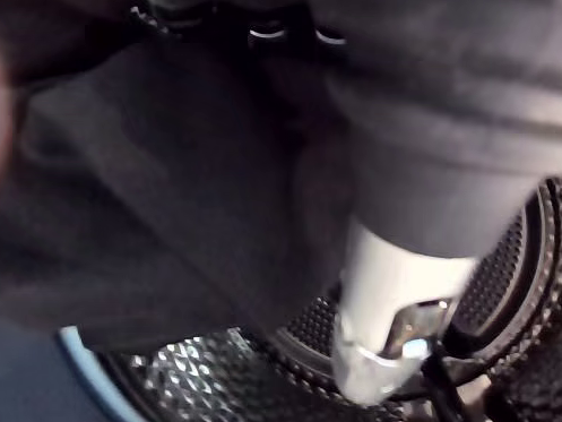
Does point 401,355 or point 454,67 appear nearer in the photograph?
point 454,67

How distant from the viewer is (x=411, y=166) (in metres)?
0.056

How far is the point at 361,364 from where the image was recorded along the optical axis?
0.091m

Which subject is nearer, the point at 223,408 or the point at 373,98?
the point at 373,98

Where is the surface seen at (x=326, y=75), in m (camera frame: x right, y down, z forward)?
(0.008, -0.025, 0.060)

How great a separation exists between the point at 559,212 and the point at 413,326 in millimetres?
466

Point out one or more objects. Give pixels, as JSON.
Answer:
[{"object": "dark garment", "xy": [166, 177]}]

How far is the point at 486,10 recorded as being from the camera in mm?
42

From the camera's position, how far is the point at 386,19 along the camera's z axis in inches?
1.84

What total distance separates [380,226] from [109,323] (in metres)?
0.080

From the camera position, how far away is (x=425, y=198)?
0.193 feet

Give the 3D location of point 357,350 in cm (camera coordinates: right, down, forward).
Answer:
(2.0, 3.6, 8.8)

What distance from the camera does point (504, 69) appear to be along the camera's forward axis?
4.4 centimetres

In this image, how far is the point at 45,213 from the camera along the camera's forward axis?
0.303ft

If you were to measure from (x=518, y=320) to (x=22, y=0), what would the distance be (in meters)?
0.553

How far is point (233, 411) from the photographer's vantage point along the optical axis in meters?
0.381

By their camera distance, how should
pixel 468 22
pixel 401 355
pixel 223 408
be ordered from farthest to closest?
1. pixel 223 408
2. pixel 401 355
3. pixel 468 22
